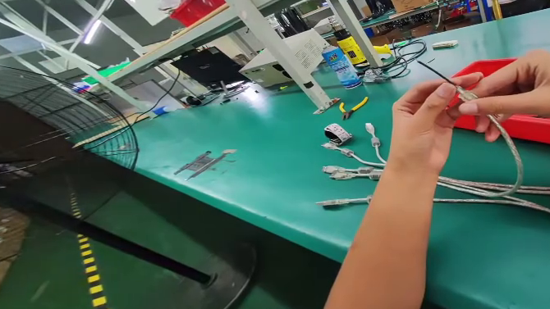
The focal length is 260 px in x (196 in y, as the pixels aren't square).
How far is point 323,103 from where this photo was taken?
0.791 m

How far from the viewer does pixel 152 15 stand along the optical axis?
1.591 metres

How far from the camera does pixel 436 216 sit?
28.6 cm

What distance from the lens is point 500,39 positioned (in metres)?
0.820

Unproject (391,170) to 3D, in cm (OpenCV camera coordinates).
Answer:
(10.1, 2.4, 22.6)

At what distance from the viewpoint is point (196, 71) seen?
227.4 centimetres

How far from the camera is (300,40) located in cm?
134.4

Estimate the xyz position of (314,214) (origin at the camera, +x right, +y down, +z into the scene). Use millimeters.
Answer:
(61, 122, 435)

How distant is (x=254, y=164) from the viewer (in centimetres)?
71.5

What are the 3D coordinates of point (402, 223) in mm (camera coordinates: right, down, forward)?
(108, 84, 225)

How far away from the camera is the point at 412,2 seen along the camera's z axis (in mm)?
2273

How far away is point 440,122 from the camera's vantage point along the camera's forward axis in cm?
21.5
